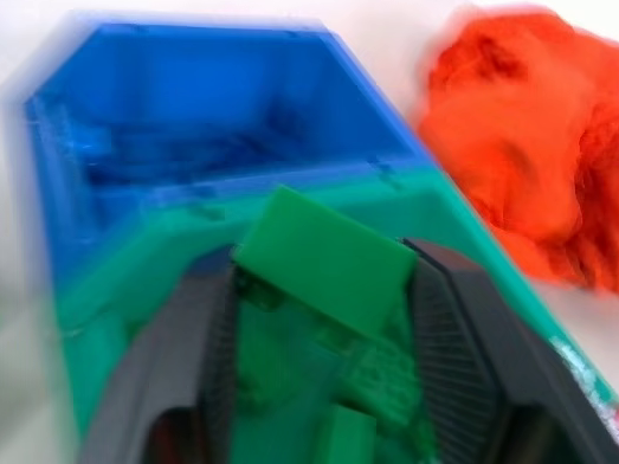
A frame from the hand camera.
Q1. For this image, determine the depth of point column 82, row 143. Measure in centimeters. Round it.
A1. 22 centimeters.

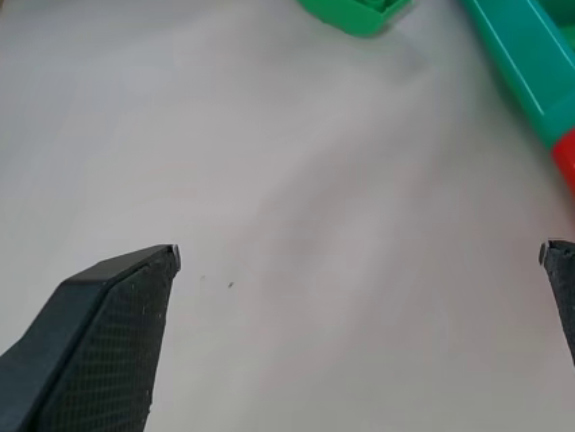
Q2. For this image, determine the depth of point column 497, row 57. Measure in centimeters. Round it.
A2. 24 centimeters.

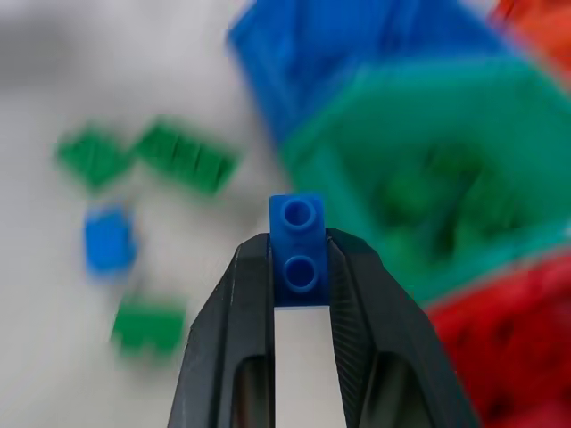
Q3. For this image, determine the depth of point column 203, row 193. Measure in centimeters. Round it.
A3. 23 centimeters.

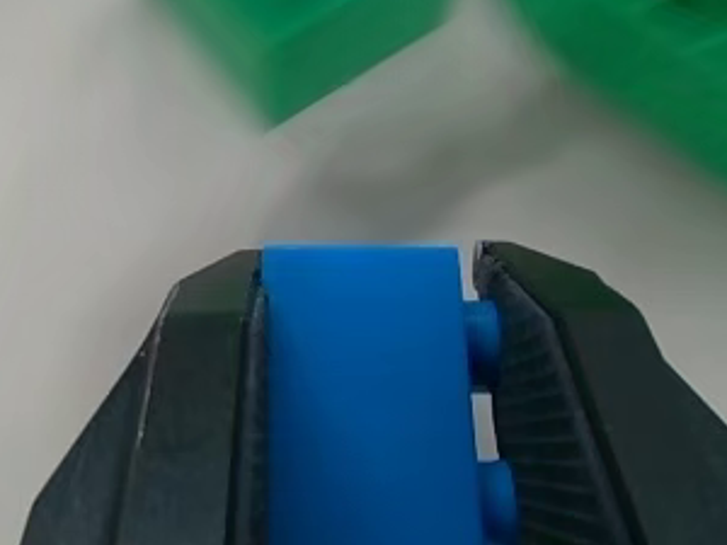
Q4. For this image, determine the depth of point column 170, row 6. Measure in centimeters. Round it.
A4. 13 centimeters.

